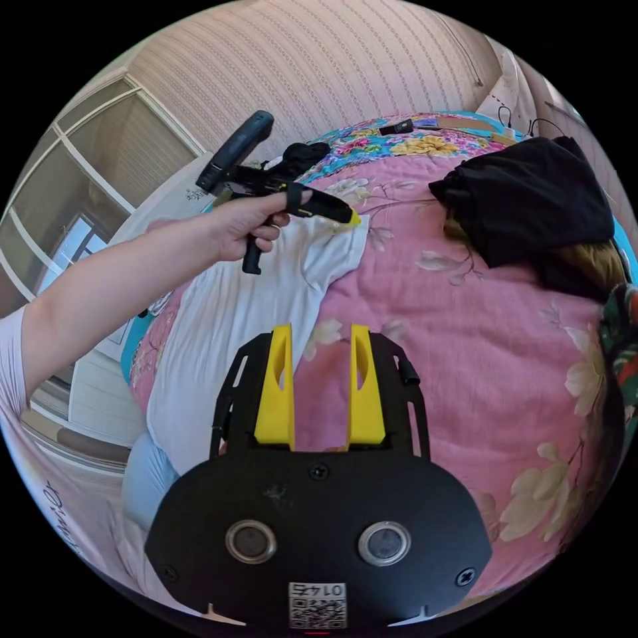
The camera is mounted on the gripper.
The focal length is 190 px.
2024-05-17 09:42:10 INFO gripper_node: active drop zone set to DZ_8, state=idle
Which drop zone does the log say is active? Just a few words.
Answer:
Drop zone DZ_8
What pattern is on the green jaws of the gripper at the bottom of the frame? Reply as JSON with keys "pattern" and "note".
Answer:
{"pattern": null, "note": "The jaws are yellow, not green, and they look plain with no pattern."}
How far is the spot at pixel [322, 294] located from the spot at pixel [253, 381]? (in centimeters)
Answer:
14.7 cm.
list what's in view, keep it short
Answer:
Bed with floral bedding, white garment, folded dark clothes, two grippers, person's arm, windowed door, patterned wall
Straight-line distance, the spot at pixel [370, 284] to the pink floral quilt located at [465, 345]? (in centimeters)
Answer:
11.4 cm.
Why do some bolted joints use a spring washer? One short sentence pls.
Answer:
It helps keep tension on the joint so the fastener is less likely to work loose.
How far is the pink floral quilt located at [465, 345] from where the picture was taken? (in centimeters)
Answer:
12.1 cm.
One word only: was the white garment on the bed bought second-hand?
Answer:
Unknown
